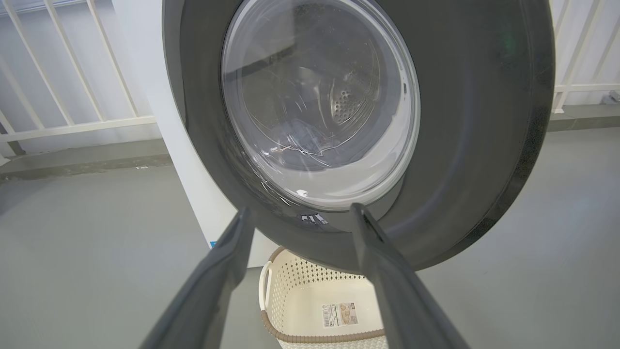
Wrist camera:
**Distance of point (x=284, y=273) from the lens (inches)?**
Roughly 21 inches

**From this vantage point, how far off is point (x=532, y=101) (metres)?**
Roughly 0.16 metres

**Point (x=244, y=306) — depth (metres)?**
Roughly 0.54 metres

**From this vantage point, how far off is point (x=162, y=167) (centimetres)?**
Roughly 108 centimetres

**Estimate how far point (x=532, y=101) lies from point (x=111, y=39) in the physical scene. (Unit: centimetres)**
Roughly 124 centimetres

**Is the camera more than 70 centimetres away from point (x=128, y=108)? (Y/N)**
Y

